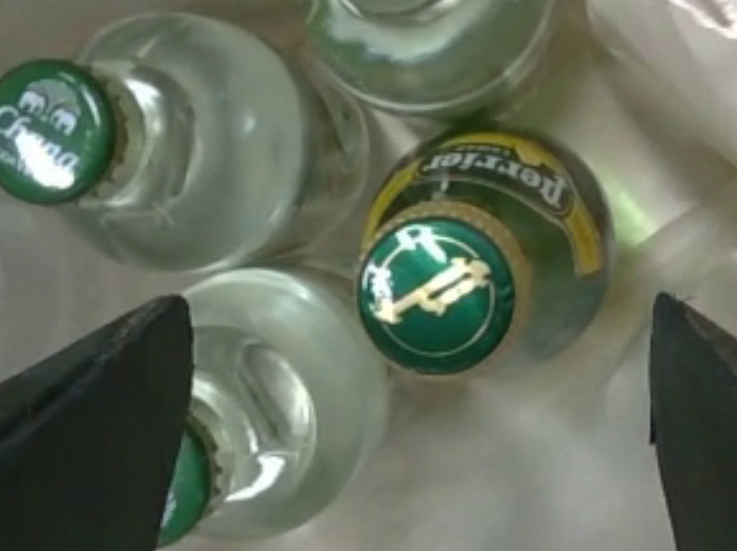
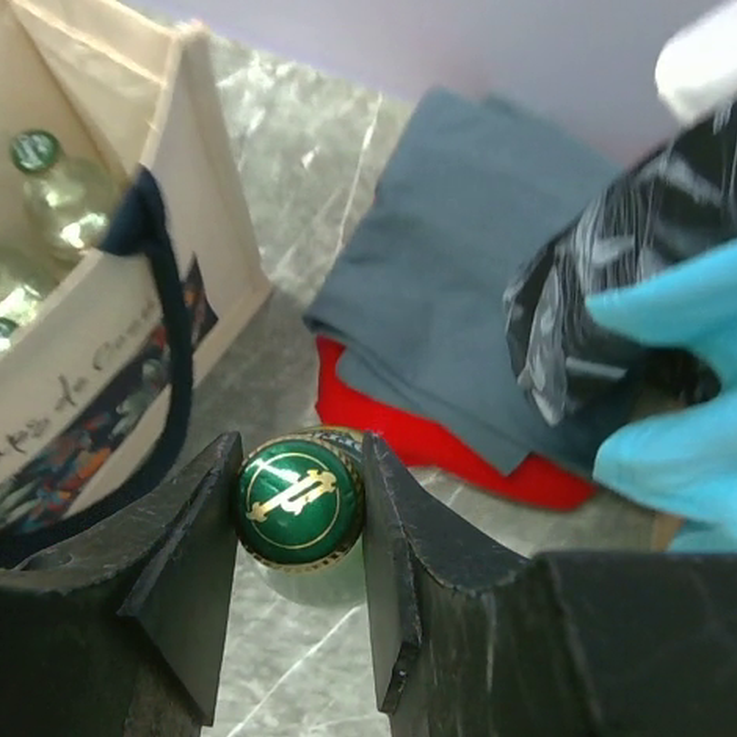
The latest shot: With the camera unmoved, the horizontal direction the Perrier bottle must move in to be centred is right.
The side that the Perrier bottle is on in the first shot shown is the right.
